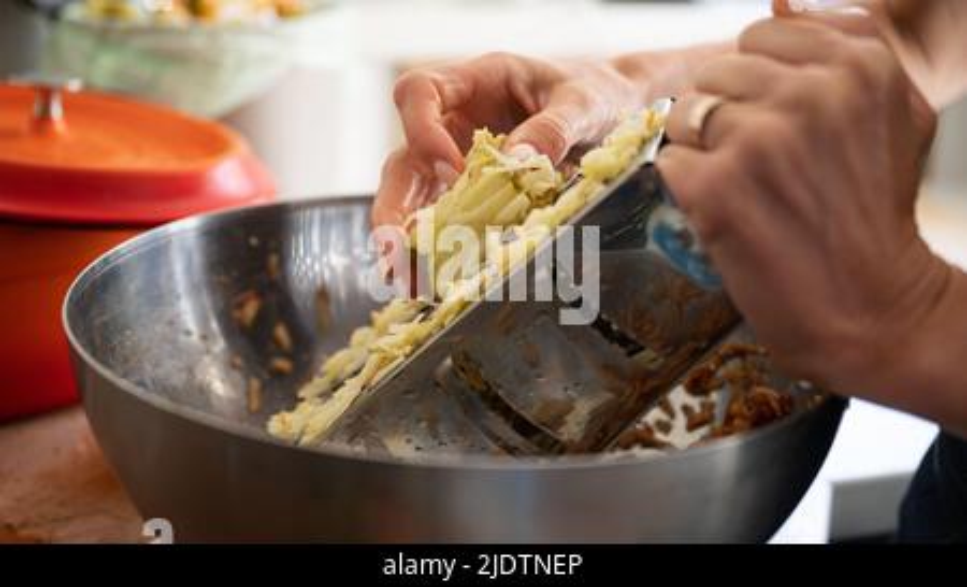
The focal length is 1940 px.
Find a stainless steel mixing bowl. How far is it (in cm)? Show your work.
Location: (342, 489)
Edge pixels: (65, 321), (774, 527)
Size in the image = √((774 - 65)² + (527 - 321)²) = 738 px
True size ≈ 30.0 cm
Depth = focal length × true size / size in the image = 1940 × 30.0 / 738 = 78.9 cm
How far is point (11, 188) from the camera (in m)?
1.003
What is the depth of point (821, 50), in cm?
75.2
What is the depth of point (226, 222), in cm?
100.8
